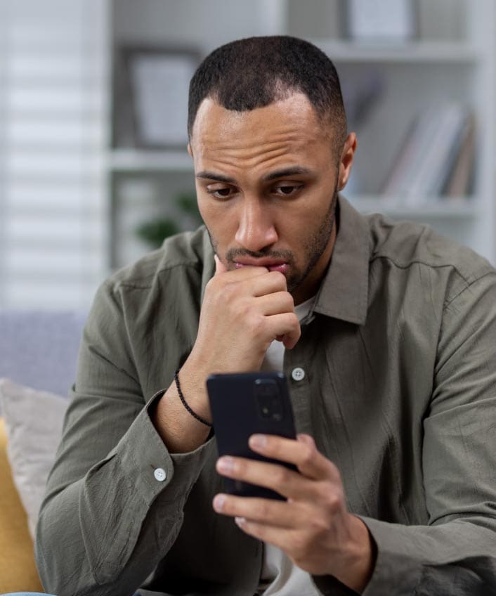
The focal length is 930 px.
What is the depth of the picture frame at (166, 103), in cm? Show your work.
Endpoints: (159, 47), (159, 148)
Physical span ~ 31.7 cm
Apparent span = 148 - 47 = 101 px
Depth = focal length * physical span / apparent span = 930 * 31.7 / 101 = 291.9 cm
